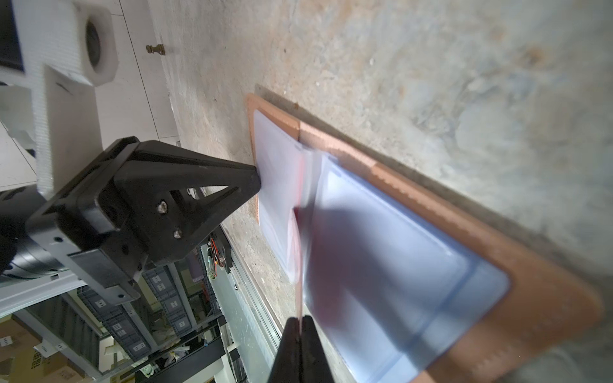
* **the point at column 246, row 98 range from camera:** 154 millimeters
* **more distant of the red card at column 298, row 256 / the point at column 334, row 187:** The red card at column 298, row 256
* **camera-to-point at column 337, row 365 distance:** 148 millimeters
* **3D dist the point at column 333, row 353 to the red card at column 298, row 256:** 73 millimeters
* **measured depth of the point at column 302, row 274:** 123 millimeters
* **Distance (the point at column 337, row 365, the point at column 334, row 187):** 124 millimeters
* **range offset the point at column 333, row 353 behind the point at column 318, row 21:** 64 millimeters
